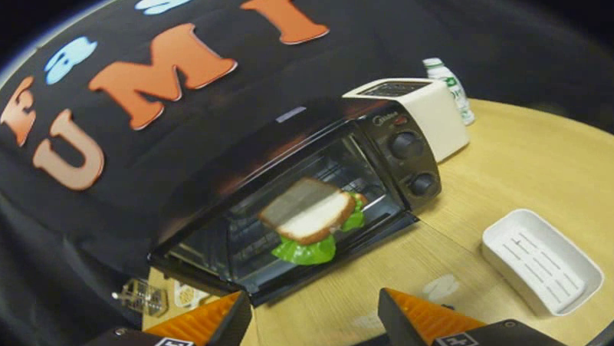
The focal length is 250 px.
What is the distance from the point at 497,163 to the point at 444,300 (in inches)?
9.89

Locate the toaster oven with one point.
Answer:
(306, 185)

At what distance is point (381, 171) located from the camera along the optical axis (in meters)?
0.267

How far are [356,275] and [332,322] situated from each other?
0.078 metres

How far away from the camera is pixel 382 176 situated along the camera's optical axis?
0.272 metres

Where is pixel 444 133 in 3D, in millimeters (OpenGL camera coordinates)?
(214, 80, -351)

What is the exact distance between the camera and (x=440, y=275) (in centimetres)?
23.2

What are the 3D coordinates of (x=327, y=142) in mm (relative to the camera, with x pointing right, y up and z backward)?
(21, 36, -255)

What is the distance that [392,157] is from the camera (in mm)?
254

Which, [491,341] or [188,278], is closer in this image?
[491,341]

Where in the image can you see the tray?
[540, 261]

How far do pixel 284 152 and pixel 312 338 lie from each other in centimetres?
26.1

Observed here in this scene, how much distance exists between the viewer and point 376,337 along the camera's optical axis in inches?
7.84

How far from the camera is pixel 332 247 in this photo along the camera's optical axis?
278 mm

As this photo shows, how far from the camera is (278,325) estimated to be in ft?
0.945

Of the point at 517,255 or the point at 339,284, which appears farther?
the point at 339,284

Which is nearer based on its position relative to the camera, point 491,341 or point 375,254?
point 491,341

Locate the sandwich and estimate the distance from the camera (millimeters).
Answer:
[313, 219], 289 millimeters

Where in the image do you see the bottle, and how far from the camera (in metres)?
(453, 84), 0.386 metres

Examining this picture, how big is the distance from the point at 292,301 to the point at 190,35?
740 millimetres

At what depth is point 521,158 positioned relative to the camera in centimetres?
28.3
